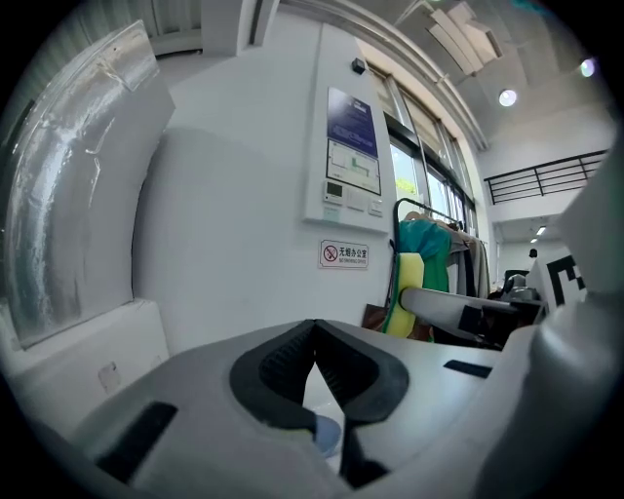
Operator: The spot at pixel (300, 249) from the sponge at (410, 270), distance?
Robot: 43.6 cm
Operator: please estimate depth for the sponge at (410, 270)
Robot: 13.3 cm
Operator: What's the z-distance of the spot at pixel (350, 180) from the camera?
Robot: 58.4 cm
